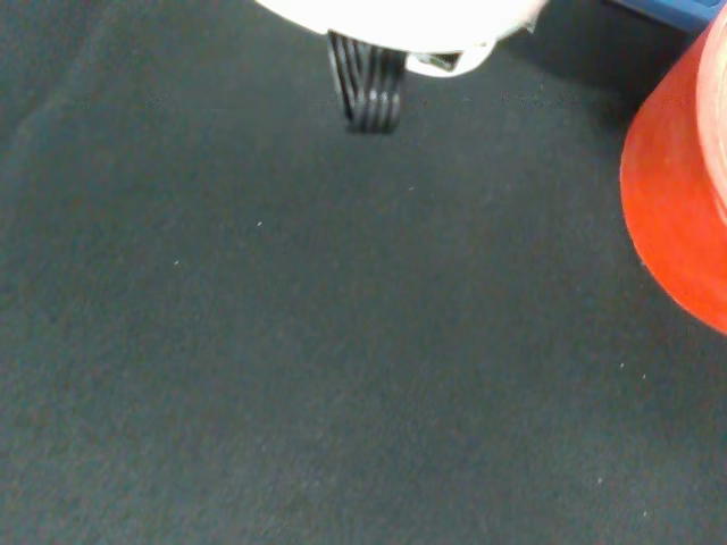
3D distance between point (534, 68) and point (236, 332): 4.7 inches.
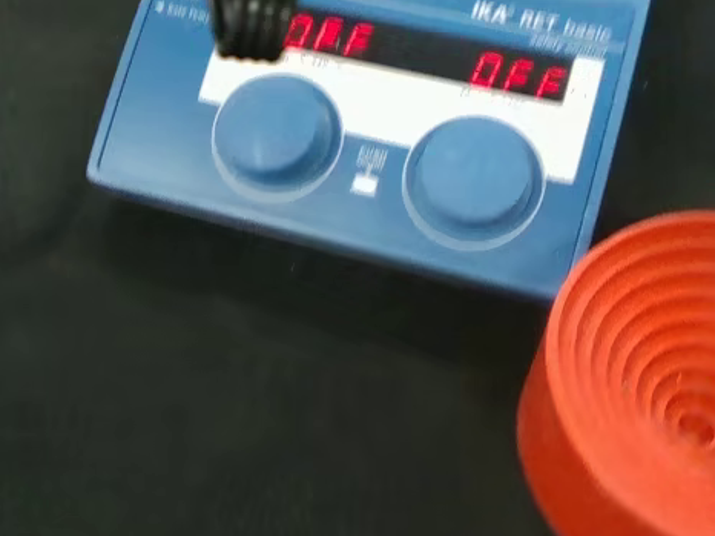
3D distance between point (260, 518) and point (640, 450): 4.0 inches.
